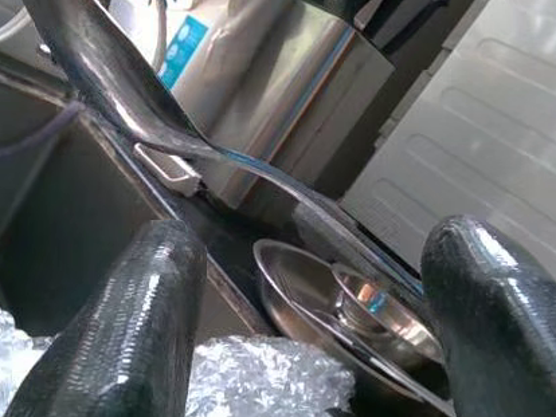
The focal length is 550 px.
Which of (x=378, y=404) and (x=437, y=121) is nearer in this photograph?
(x=378, y=404)

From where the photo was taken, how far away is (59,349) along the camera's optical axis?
0.063 meters

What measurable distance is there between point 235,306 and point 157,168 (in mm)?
192

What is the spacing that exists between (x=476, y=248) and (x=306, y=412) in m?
0.180

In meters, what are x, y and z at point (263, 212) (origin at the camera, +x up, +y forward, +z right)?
(-0.005, 0.591, -0.016)

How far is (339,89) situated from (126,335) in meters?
0.540

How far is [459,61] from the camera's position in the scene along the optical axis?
2.294ft

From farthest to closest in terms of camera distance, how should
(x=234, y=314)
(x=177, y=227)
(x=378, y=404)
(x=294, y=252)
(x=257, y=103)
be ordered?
1. (x=257, y=103)
2. (x=294, y=252)
3. (x=234, y=314)
4. (x=378, y=404)
5. (x=177, y=227)

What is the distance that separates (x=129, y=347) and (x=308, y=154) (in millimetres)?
545

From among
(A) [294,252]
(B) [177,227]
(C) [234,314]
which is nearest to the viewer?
(B) [177,227]

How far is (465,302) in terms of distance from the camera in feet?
0.274

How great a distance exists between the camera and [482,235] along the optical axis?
8.9cm

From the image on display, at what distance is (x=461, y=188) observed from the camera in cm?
66.6

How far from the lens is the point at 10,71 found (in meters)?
0.545

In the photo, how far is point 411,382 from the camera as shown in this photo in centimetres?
34.7

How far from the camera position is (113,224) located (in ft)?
1.624

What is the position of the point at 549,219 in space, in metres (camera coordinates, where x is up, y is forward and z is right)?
(-0.012, 0.606, 0.304)

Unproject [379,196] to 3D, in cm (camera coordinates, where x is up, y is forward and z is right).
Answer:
(1.6, 72.9, 13.5)

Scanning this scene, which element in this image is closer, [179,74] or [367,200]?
[179,74]

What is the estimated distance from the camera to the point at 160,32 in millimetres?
486

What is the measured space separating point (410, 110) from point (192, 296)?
67.9 cm

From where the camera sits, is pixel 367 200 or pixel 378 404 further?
pixel 367 200

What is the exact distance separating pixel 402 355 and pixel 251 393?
207 millimetres
